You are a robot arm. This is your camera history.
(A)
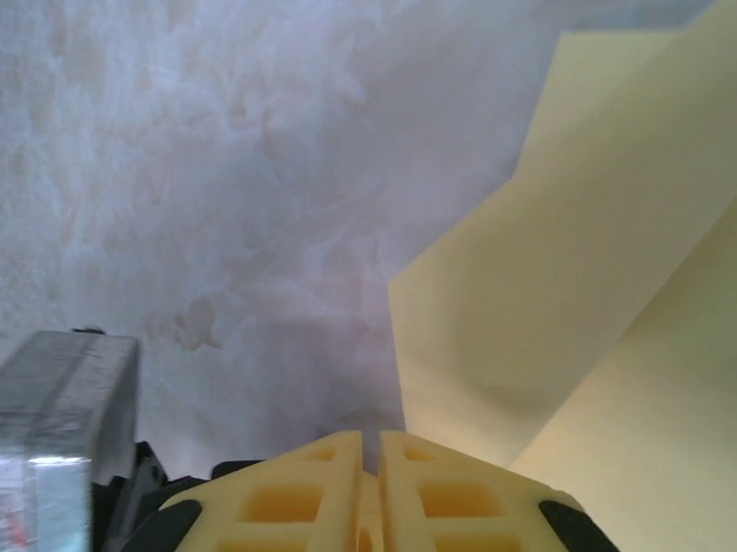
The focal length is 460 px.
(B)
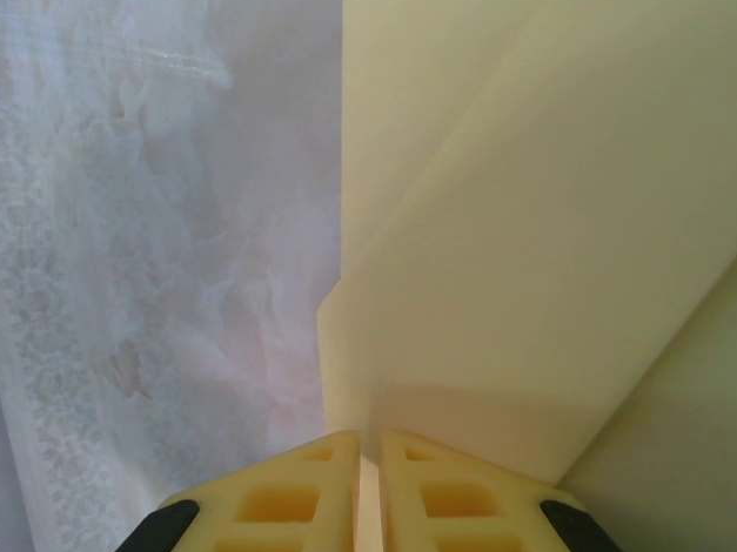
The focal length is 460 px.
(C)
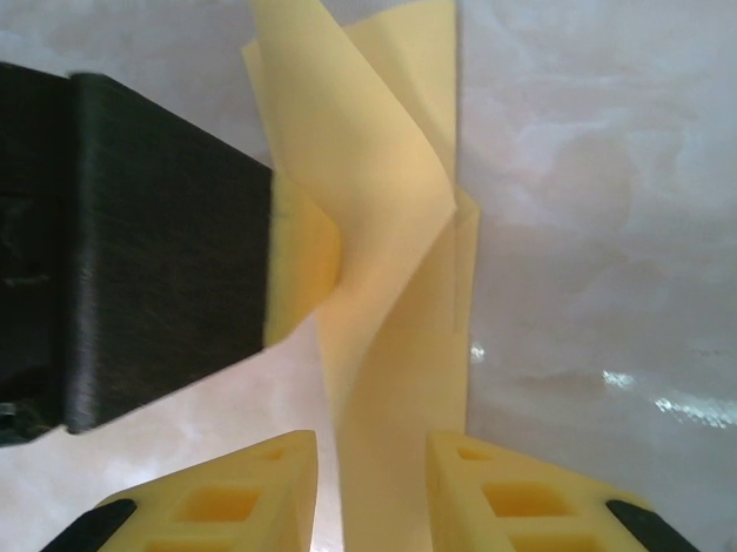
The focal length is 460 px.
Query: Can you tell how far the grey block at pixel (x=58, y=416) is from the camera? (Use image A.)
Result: It's about 8.3cm away.
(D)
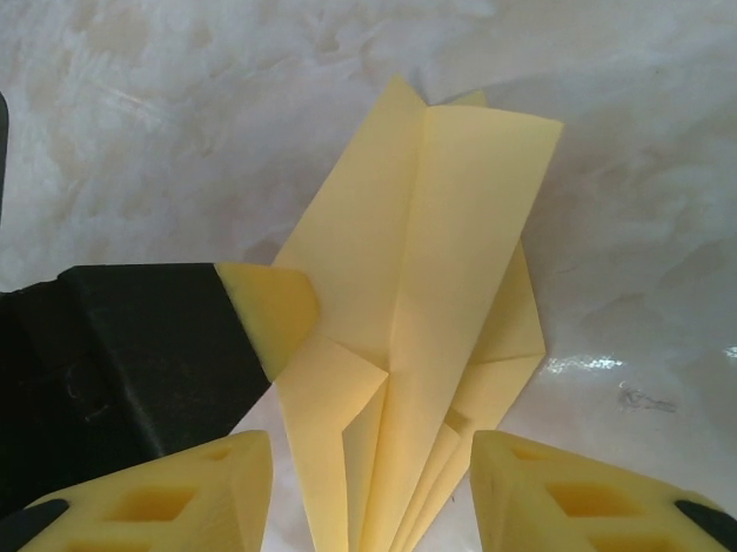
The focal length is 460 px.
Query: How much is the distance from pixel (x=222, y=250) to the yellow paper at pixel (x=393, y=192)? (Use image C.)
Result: Somewhere around 6.2cm.
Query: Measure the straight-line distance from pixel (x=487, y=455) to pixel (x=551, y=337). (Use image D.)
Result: It comes to 7.6cm.
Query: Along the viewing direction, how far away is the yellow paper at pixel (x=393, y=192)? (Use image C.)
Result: The depth is 12.8cm.
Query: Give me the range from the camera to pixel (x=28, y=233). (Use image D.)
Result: Pixel (x=28, y=233) sits about 33.4cm away.
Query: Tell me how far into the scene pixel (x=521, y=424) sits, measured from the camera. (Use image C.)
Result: 11.4cm or so.
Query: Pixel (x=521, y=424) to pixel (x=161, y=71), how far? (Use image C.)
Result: About 16.8cm.
